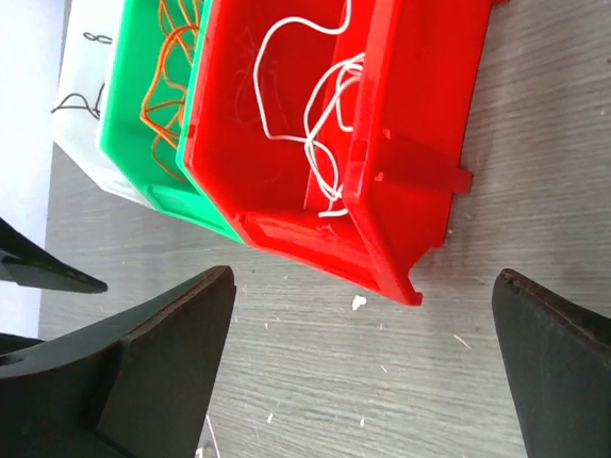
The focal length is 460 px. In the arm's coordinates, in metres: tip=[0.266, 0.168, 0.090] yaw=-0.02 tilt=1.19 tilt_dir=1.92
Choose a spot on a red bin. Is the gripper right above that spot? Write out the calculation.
Red bin: pixel (423, 1)
Going straight down, the gripper lands at: (477, 285)
Error right in the image ≈ 0.017 m (measured parallel to the ground, though from here the point appears left of the landing spot)
Error up in the image ≈ 0.100 m
Image right, in the arm's axes = (cos(yaw), sin(yaw)) = (cos(-0.02), sin(-0.02)) = (1.000, -0.020)
Image up, in the arm's axes = (-sin(yaw), cos(yaw)) = (0.020, 1.000)
Move = error right × image right + error up × image up = 0.017 × (1.000, -0.020) + 0.100 × (0.020, 1.000) = (0.019, 0.100) m
New position = tip + move = (0.266, 0.168) + (0.019, 0.100) = (0.285, 0.268) m
Length of the move = √(0.019² + 0.100²) = 0.102 m
Lined up (within 0.02 m)? 0.102 ≥ 0.02, so no
